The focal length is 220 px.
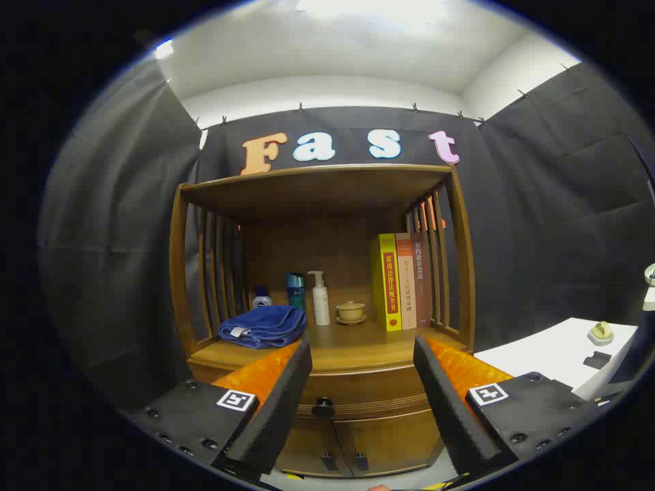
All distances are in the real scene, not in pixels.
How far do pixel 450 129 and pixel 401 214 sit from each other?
0.947 m

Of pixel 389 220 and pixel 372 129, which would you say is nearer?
pixel 389 220

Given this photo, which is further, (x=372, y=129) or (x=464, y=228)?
(x=372, y=129)

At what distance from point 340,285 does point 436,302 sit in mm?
328

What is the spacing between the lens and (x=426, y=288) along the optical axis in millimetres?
545

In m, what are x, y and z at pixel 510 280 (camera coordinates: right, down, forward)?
(0.993, 0.215, 0.909)

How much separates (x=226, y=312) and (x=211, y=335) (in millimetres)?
111

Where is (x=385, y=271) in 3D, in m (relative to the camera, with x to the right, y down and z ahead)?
(0.150, 0.078, 0.560)

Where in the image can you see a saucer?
(351, 313)

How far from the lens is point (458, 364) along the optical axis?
8.3cm

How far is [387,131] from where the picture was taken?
3.477ft

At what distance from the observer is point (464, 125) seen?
1087mm

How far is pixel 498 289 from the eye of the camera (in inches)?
35.69

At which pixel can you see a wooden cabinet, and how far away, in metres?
(327, 204), 0.613 metres

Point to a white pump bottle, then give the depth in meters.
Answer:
(321,297), 0.685 meters

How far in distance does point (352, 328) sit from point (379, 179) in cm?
46.7

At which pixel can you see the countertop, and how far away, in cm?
(362, 348), 43.2 cm

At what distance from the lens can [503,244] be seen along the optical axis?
94.4 centimetres

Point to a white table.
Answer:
(553,354)

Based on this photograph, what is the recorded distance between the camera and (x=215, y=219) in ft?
1.953

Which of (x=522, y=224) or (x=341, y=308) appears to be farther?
(x=522, y=224)

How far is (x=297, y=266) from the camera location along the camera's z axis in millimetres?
751

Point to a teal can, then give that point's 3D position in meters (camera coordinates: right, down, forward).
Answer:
(296, 289), at (-0.100, 0.156, 0.684)
